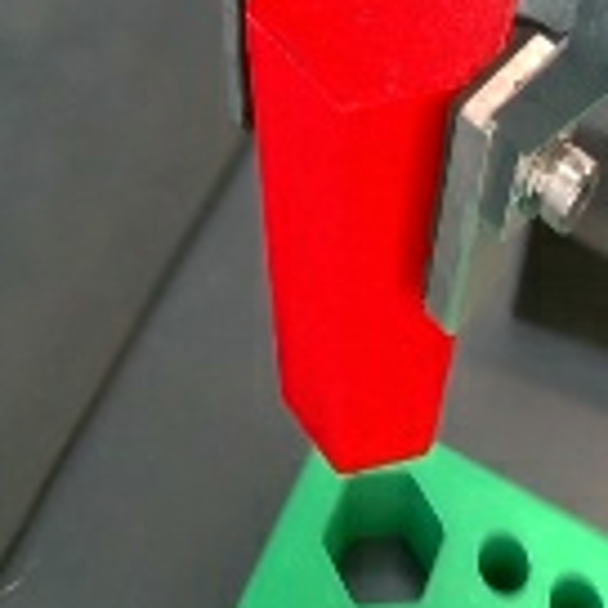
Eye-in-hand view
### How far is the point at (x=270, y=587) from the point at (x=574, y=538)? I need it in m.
Around 0.133 meters.

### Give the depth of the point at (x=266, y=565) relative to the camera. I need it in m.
Around 0.304 meters.

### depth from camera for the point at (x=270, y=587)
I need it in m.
Around 0.299 meters.

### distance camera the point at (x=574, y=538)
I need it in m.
Around 0.301 meters.

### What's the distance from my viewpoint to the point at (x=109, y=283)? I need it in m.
Around 0.423 meters.

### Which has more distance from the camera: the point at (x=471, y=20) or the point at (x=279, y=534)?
The point at (x=279, y=534).

